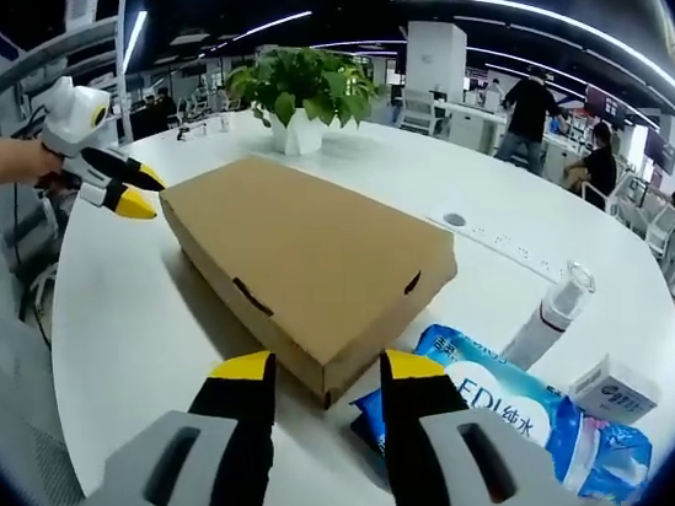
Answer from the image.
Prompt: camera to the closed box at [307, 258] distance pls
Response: Close to 165 millimeters.

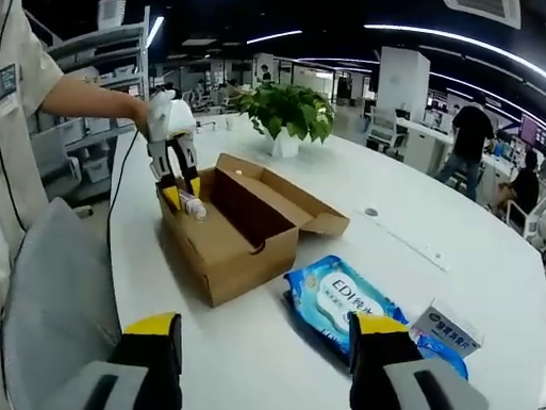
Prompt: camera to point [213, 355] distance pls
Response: Close to 233 millimeters.

